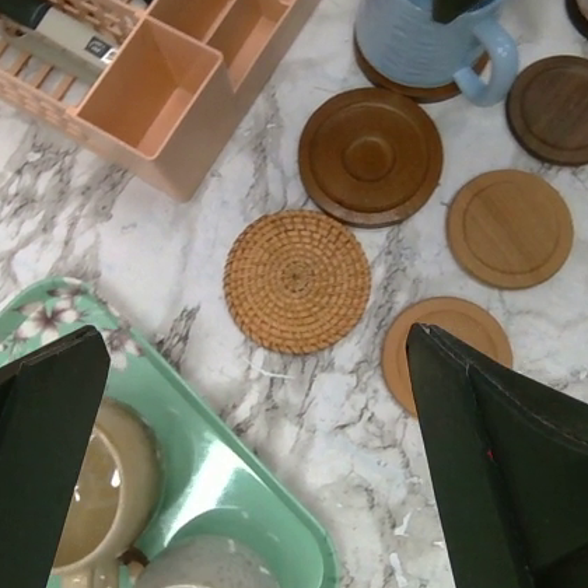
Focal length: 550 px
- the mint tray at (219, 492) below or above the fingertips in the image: Below
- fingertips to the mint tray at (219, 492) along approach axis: 1.7in
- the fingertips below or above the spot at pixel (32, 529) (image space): Above
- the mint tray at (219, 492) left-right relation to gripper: Left
